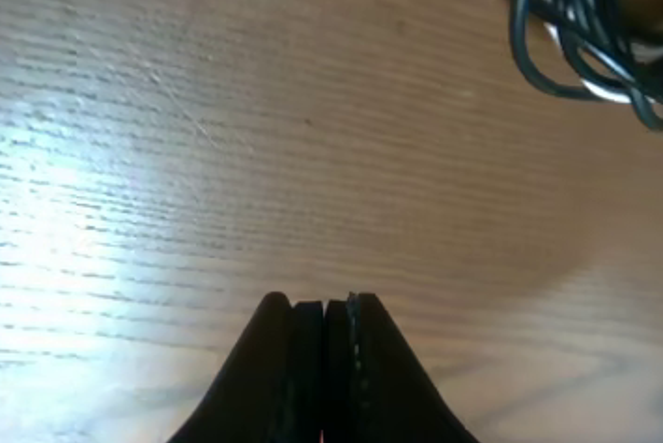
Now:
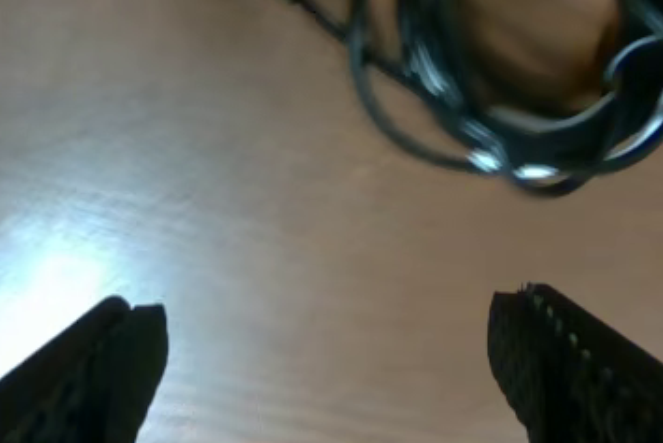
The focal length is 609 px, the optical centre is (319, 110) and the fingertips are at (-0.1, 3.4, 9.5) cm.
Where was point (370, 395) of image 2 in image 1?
[451, 284]
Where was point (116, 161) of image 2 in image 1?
[243, 91]
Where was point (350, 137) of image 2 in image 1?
[458, 63]
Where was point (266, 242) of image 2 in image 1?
[378, 159]
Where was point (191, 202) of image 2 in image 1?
[309, 126]
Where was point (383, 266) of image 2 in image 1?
[478, 177]
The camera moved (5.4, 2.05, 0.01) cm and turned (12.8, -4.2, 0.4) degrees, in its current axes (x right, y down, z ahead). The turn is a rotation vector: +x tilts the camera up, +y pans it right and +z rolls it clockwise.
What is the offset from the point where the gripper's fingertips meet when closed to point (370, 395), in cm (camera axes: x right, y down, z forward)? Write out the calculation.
Match in image 1: (451, 284)
Lens distortion: small
Without the rotation = (451, 284) rotated by (-12.8, 4.2, -0.4) degrees = (516, 448)
Parallax in x = 516 - 370 = 146 px
Pixels from centre = 516 - 319 = 197 px
Depth = (focal length * move right - pixels from centre * move ahead) / parallax = (609 * 5.4 - 197 * 0.01) / 146 = (3288.6 - 1.97) / 146 = 3286.63 / 146 = 22.5 cm
Right of the camera = (x - centre x) * depth / focal length = (370 - 319) * 22.5 / 609 = 1.9 cm
Down from the camera = (y - centre y) * depth / focal length = (395 - 110) * 22.5 / 609 = 10.5 cm
From the fingertips = (right, down, depth) - fingertips = (1.9, 10.5, 22.5) - (-0.1, 3.4, 9.5) = (2.0, 7.1, 13.0) cm
If I closed now, would that point be between the fingertips? no
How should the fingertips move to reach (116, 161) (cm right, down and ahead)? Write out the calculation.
Match in image 1: (243, 91)
Lens distortion: small
Without the rotation = (243, 91) rotated by (-12.8, 4.2, -0.4) degrees = (288, 229)
Parallax in x = 288 - 116 = 172 px
Pixels from centre = 288 - 319 = -31 px
Depth = (focal length * move right - pixels from centre * move ahead) / parallax = (609 * 5.4 - (-31) * 0.01) / 172 = (3288.6 - (-0.31)) / 172 = 3288.91 / 172 = 19.1 cm
Right of the camera = (x - centre x) * depth / focal length = (116 - 319) * 19.1 / 609 = -6.4 cm
Down from the camera = (y - centre y) * depth / focal length = (161 - 110) * 19.1 / 609 = 1.6 cm
From the fingertips = (right, down, depth) - fingertips = (-6.4, 1.6, 19.1) - (-0.1, 3.4, 9.5) = (-6.3, -1.8, 9.6) cm
If I closed now, would that point be between the fingertips? no
